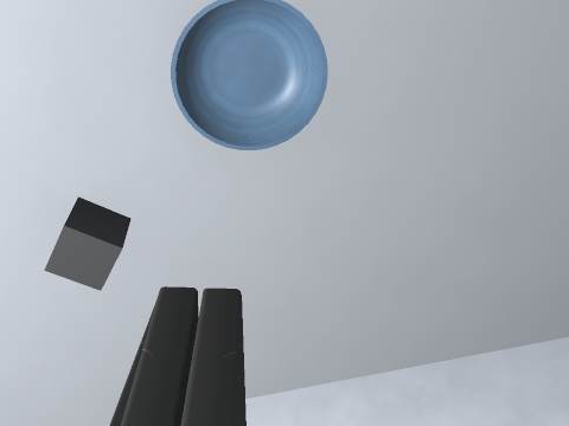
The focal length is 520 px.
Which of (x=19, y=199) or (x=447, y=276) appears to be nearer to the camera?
(x=19, y=199)

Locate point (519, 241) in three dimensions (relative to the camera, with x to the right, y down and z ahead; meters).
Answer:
(0.196, 0.024, 0.440)

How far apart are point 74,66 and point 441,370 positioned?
62.8cm

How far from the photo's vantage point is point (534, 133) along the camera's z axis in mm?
391

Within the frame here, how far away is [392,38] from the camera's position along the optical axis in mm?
344

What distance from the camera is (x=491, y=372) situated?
2.373ft

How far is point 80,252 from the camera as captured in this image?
1.149 feet

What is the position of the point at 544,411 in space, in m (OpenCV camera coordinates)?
(0.325, 0.248, 0.661)

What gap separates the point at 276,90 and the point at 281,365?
0.855 ft

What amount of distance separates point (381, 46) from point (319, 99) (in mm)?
57

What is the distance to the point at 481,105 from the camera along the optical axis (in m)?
0.375

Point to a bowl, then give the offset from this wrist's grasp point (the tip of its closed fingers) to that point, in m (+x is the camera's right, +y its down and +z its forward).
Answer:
[249, 72], offset (-0.005, -0.118, 0.229)

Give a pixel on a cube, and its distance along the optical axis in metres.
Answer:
(89, 244), 0.348 metres

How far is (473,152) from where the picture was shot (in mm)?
393

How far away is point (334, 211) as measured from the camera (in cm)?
40.5

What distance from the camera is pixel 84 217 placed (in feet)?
1.175

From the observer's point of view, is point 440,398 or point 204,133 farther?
point 440,398

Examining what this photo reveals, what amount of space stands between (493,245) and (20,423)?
0.460m
